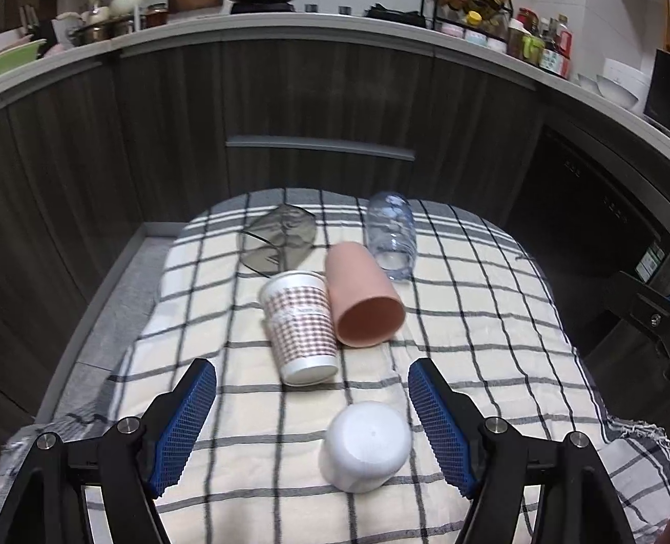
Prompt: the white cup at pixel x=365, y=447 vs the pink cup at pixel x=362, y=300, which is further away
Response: pink cup

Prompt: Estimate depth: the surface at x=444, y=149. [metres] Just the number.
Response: 0.907

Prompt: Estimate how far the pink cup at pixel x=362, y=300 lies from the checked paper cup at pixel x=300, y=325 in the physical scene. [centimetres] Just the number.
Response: 6.0

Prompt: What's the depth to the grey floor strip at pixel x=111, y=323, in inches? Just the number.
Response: 32.6

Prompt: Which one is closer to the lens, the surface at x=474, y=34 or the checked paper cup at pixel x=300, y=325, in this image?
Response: checked paper cup at pixel x=300, y=325

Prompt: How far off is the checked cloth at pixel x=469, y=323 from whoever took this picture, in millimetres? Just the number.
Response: 370

